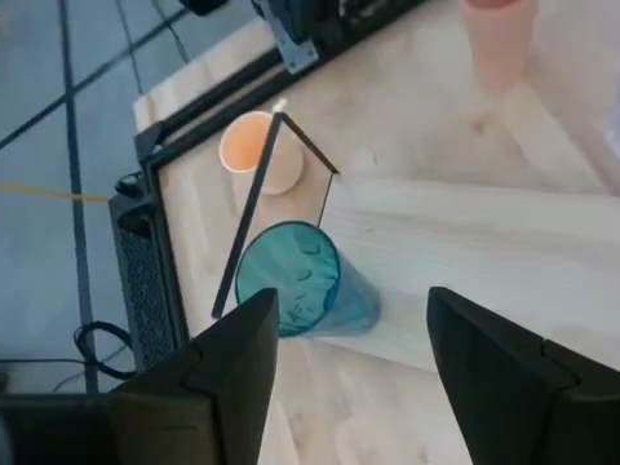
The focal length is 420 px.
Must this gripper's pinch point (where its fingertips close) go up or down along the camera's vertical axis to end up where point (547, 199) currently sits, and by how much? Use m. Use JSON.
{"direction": "up", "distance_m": 0.052}

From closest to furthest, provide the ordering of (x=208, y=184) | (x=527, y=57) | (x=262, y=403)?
(x=262, y=403)
(x=527, y=57)
(x=208, y=184)

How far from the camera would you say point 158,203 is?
0.666 m

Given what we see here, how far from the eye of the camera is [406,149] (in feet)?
1.747

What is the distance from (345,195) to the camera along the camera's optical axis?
49.7 centimetres

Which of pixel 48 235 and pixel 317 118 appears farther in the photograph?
pixel 48 235

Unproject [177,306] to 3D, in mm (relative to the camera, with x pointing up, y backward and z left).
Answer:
(-105, -592, 187)

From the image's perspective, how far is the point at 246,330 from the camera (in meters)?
0.079

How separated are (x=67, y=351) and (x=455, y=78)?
191.1cm

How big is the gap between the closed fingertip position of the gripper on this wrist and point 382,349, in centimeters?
33.3

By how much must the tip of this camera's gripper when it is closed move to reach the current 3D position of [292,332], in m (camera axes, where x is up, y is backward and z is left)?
(-0.052, -0.191, 0.024)

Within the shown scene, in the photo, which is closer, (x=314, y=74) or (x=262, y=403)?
(x=262, y=403)

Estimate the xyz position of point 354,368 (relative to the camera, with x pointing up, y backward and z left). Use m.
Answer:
(-0.154, -0.470, -0.050)

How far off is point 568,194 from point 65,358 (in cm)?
200.5

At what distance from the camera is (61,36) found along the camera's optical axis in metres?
2.794

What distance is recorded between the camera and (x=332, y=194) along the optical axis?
1.655 ft

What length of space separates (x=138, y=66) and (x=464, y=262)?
239.7 cm

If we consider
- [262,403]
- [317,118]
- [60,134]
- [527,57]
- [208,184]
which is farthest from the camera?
[60,134]

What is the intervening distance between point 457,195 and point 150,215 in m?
0.465

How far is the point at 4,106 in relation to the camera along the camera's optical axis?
110.13 inches

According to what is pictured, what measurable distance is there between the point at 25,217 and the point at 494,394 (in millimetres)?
2697

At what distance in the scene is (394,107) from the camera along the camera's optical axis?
55.9 cm

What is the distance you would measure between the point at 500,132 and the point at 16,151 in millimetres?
2910

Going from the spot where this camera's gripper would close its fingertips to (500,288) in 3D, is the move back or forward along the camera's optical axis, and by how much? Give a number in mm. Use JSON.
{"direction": "forward", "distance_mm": 283}

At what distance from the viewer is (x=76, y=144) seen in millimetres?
2323

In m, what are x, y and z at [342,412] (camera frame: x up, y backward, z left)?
(-0.200, -0.459, -0.037)

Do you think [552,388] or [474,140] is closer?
[552,388]
